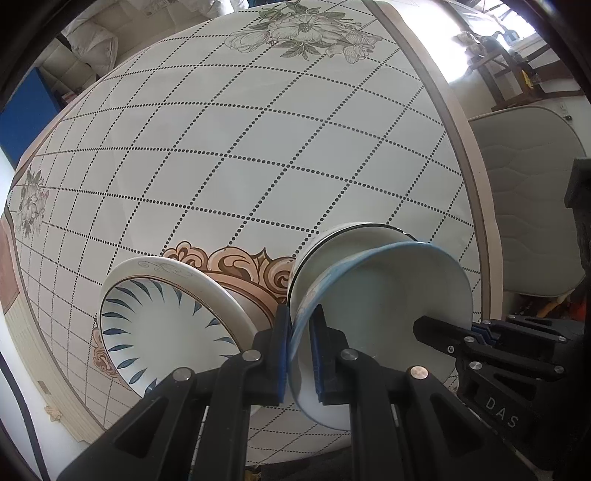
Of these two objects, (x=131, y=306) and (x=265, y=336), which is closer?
(x=265, y=336)

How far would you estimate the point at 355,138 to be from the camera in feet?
0.678

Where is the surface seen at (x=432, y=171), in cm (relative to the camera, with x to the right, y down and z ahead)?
(15.6, -9.2, 21.6)

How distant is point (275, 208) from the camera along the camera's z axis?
21.2 cm

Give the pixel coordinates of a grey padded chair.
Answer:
[525,207]

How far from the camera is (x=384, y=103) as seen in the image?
7.95 inches

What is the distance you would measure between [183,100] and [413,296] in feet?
0.989

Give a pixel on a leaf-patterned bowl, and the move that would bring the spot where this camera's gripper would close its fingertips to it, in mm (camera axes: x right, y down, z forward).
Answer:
[163, 326], offset (-140, 43, 67)

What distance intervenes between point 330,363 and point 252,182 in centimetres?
17.8

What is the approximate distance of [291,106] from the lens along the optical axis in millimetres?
198

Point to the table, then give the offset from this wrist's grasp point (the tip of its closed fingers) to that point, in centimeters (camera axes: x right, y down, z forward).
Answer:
(259,148), offset (-3.7, -13.5, 7.2)

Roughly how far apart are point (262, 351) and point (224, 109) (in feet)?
0.742

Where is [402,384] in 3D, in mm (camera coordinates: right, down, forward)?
(38, 48, 65)

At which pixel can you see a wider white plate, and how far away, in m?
[218, 292], 0.169 m

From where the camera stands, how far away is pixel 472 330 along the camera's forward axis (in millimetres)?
109

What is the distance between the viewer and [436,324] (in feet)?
0.413

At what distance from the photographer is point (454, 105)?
20.4 centimetres

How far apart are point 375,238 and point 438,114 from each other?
209 mm

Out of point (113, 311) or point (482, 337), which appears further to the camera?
point (113, 311)

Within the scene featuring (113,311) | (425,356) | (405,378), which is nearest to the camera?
(405,378)

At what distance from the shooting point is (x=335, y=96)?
199 mm
